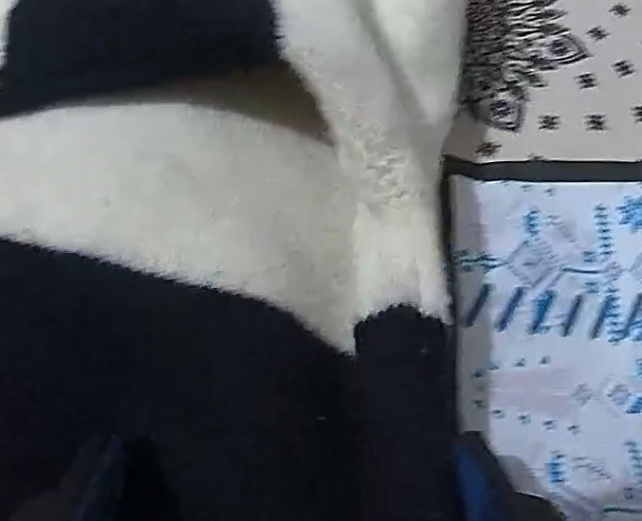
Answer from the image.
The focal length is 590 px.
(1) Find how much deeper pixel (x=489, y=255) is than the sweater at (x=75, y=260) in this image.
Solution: Estimated 0.044 m.
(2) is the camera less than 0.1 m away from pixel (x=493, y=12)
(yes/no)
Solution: no
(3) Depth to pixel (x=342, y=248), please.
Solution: Depth: 0.140 m.
